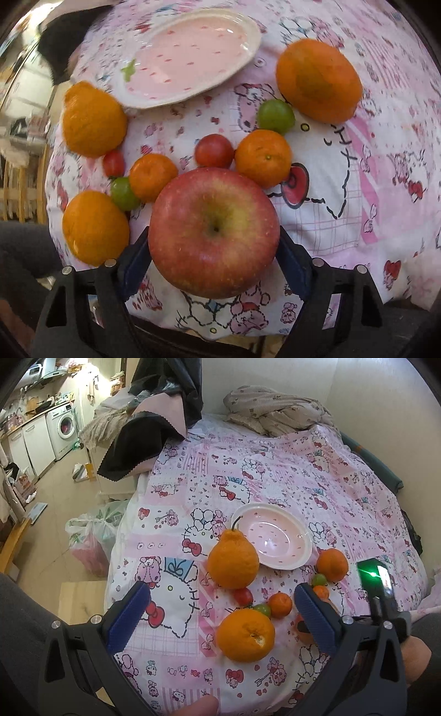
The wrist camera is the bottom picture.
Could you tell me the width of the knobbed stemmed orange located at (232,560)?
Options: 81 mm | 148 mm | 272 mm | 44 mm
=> 81 mm
